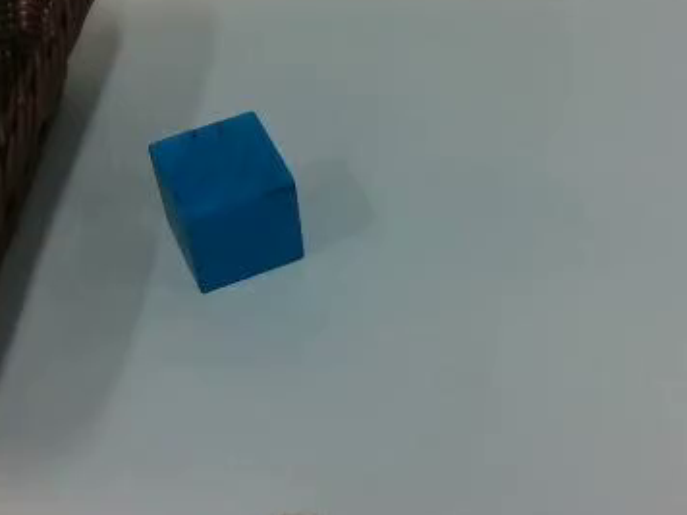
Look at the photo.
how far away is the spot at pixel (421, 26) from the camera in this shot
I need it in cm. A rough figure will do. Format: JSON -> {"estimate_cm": 63}
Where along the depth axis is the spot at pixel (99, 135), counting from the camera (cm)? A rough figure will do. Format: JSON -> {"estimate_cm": 58}
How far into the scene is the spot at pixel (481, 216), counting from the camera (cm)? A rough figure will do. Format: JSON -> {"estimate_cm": 53}
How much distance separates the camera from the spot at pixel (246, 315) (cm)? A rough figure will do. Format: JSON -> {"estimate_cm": 50}
